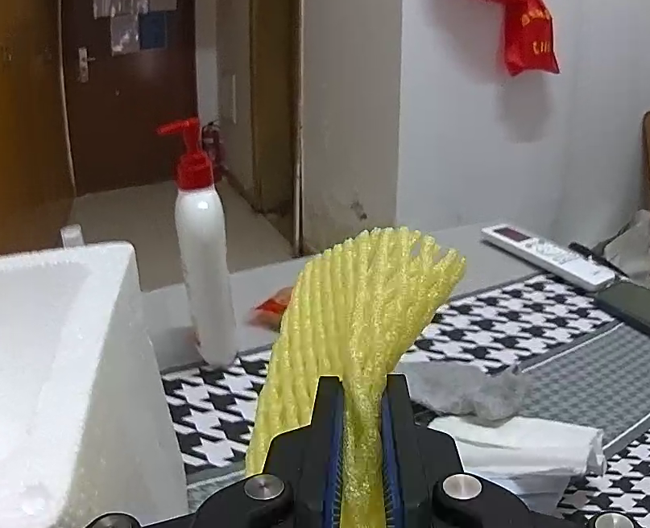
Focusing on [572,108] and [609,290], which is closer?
[609,290]

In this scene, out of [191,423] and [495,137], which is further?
[495,137]

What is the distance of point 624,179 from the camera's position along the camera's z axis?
1976 millimetres

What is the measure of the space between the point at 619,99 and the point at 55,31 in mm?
3529

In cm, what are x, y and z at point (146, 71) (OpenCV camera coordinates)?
(-137.7, -145.4, 340.4)

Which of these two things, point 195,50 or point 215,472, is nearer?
point 215,472

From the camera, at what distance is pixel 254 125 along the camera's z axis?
2.81m

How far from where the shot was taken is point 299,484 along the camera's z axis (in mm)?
82

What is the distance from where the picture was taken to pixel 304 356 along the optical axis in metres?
0.13

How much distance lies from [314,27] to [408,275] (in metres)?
1.97

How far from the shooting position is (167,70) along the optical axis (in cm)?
346.8

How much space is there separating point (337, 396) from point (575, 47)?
1934mm

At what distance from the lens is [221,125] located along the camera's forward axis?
368.1 centimetres

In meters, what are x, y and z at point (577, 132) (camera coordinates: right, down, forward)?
(0.990, -0.524, 1.733)

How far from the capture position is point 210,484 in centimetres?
29.1

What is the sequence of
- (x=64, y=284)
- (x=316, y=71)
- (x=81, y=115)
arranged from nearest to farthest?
(x=64, y=284)
(x=316, y=71)
(x=81, y=115)

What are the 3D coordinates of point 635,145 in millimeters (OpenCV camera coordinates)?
(1434, -556, 1931)

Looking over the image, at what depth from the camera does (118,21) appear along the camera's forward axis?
316.2 cm

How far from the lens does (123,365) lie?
18.1cm

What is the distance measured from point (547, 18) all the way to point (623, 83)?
0.69 meters

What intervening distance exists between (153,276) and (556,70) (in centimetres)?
193.3

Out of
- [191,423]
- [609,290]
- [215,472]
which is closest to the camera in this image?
[215,472]

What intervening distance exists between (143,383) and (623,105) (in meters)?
2.22
